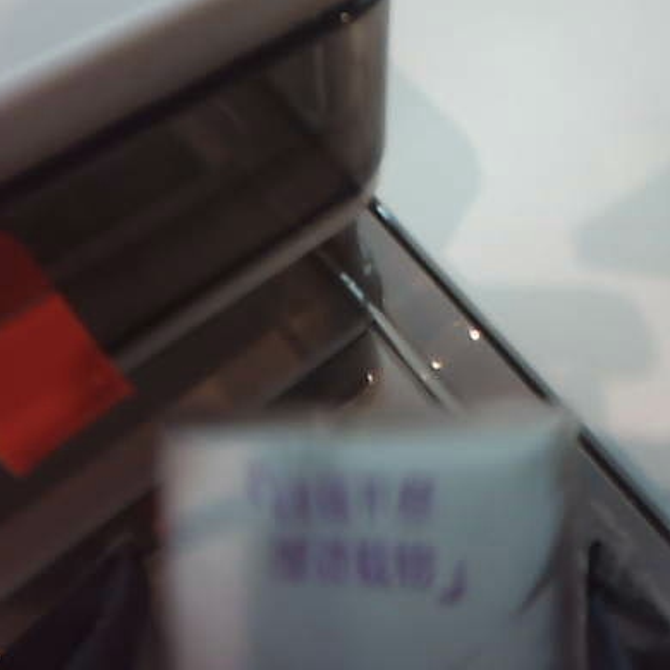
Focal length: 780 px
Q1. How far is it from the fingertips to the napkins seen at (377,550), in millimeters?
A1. 3

